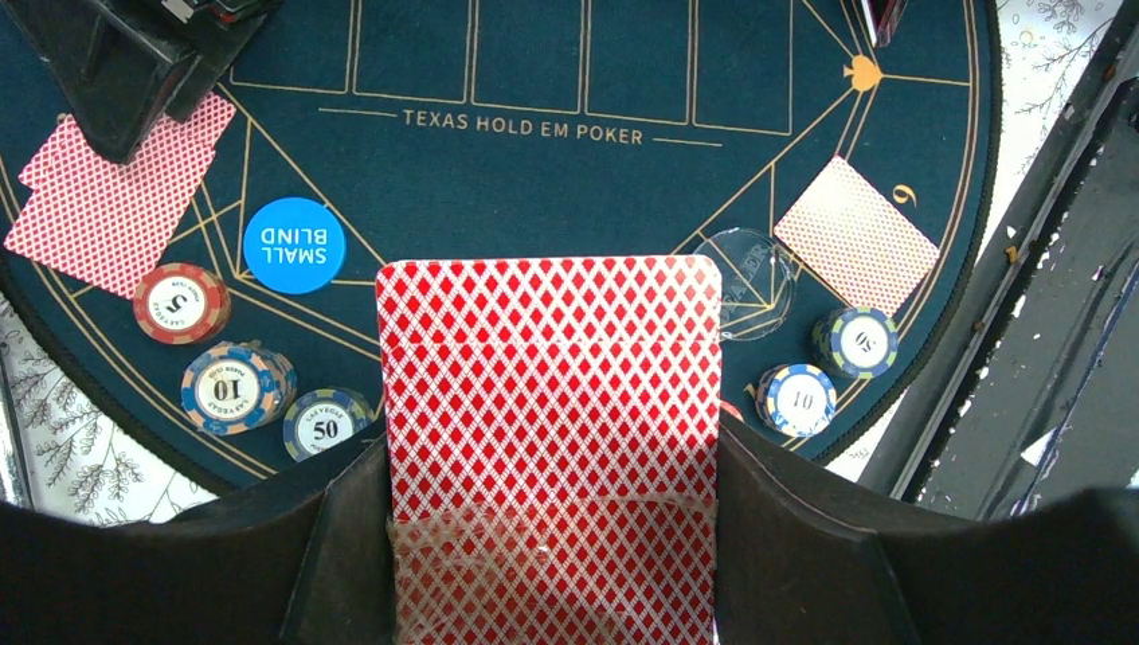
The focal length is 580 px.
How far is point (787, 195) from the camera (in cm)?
33.6
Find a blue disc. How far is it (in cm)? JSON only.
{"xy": [294, 247], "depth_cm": 29.6}
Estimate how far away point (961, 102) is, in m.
0.35
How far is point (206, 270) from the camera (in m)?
0.29
